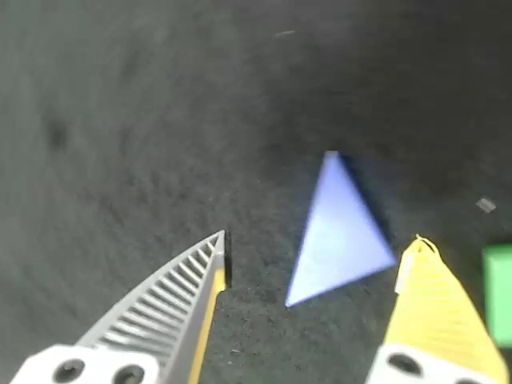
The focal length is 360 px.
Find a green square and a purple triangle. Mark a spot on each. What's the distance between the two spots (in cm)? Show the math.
Green square: pixel (501, 295), depth ≈ 12.4 cm
Purple triangle: pixel (341, 231), depth ≈ 14.1 cm
Difference across the image ≈ 5.4 cm
Depth difference = 14.1 − 12.4 = 1.7 cm
Distance = √(difference across the image² + depth difference²) = √(5.4² + 1.7²) = 5.7 cm
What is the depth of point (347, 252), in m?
0.142
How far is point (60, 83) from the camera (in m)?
0.160
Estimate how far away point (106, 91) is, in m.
0.155
